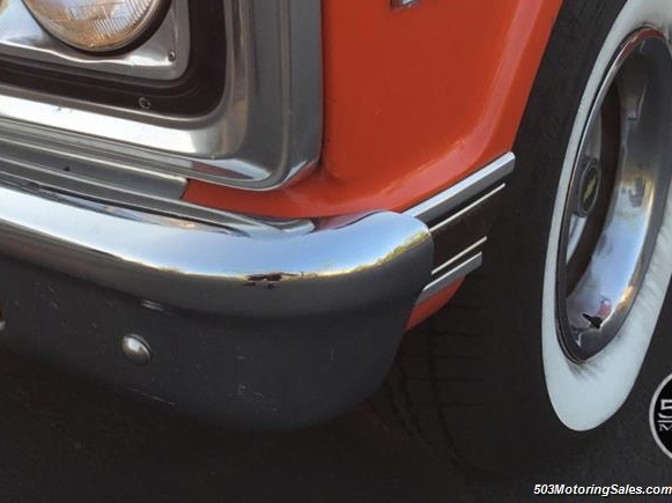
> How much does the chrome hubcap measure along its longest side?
Approx. 0.43 metres.
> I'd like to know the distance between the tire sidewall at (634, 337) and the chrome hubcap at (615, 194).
Approx. 0.19 metres.
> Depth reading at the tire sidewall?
Approx. 2.02 metres.
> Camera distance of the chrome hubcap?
Approx. 2.10 metres.
